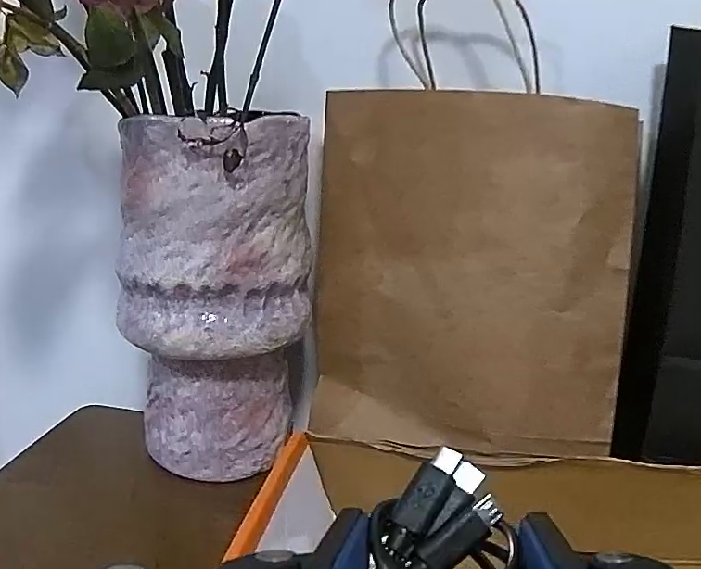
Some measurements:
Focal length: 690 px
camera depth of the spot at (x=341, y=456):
38.6 centimeters
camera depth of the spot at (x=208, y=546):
38.8 centimeters
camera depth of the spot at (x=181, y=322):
41.7 centimeters
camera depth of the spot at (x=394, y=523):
15.4 centimeters
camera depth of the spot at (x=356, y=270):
46.8 centimeters
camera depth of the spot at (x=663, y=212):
39.8 centimeters
